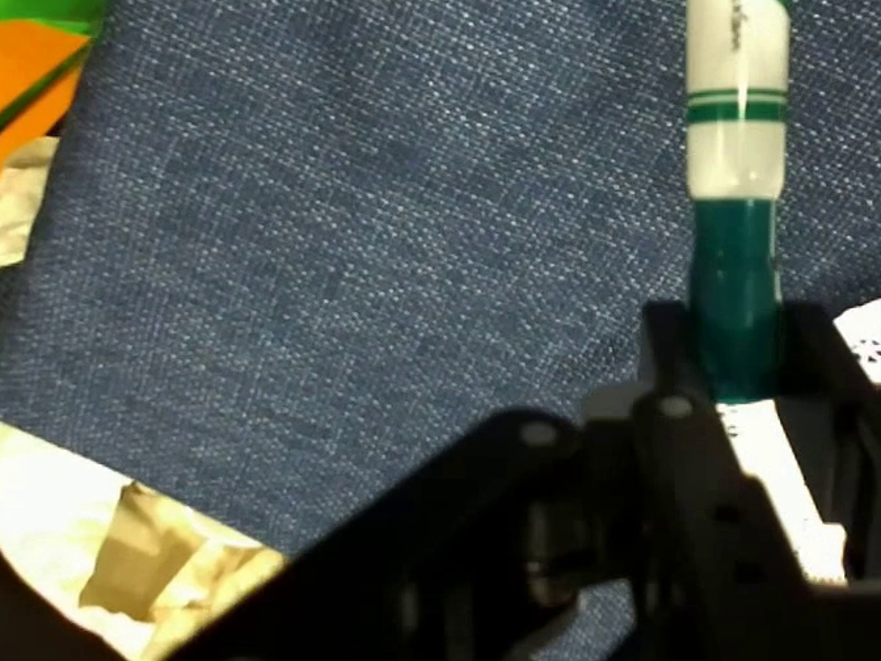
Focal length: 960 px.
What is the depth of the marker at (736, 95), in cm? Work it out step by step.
Physical size ≈ 1.6 cm
Opposite edges: (687, 95), (787, 95)
Size in pixels = 787 - 687 = 100 px
Depth = focal length × physical size / size in pixels = 960 × 1.6 / 100 = 15.4 cm
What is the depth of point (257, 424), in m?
0.431
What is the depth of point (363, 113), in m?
0.351
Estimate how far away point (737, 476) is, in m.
0.105
